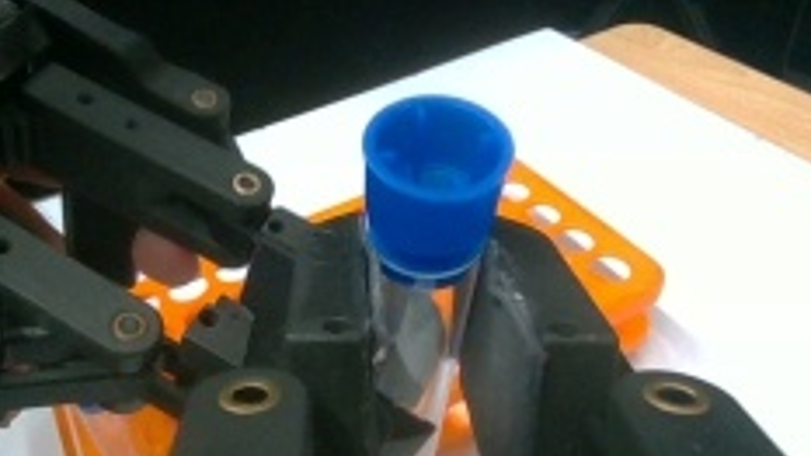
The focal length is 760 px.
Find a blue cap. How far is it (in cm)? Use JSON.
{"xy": [440, 144], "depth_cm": 7.5}
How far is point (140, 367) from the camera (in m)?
0.121
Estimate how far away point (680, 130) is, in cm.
47.4
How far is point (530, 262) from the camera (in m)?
0.087
